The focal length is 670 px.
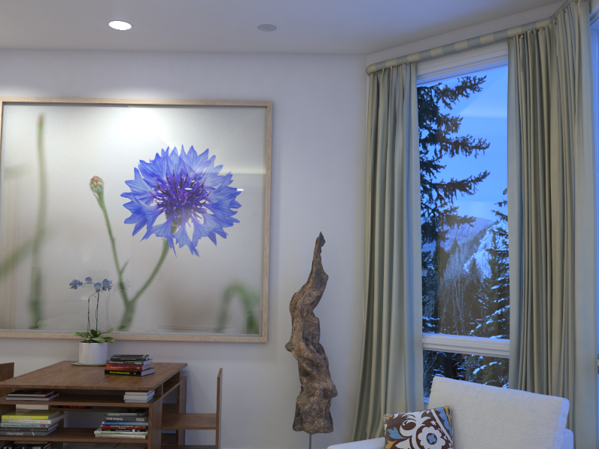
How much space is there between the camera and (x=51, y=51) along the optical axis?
13.6 ft

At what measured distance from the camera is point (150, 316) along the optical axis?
13.1ft

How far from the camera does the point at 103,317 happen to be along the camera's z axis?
4.00 meters

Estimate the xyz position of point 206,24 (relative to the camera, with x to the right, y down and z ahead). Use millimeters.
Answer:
(-510, -1097, 3685)

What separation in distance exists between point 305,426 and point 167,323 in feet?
3.39

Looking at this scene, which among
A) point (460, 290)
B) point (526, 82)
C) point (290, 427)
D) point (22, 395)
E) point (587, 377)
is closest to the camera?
point (587, 377)

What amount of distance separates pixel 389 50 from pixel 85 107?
188 centimetres

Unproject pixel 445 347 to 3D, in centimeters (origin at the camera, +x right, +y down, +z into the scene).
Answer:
(79, 67, 360)

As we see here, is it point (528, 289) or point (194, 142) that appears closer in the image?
point (528, 289)

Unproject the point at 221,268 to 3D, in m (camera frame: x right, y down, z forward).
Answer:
(-0.47, 0.26, 4.02)

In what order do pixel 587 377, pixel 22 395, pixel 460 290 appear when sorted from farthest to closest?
pixel 460 290, pixel 22 395, pixel 587 377

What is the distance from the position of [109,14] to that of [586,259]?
2.68 meters

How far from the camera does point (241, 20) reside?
3.62 m

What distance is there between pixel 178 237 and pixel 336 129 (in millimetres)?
1164

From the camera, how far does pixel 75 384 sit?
3.11 m

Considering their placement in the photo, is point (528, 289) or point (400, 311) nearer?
point (528, 289)

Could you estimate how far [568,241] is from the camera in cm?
300

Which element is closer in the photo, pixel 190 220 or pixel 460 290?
pixel 460 290

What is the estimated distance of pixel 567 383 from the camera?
2.96m

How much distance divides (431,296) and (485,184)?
70 centimetres

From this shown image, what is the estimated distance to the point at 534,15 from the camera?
3382 millimetres

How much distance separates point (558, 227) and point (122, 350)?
2.55 m

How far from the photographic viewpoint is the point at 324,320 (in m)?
3.99
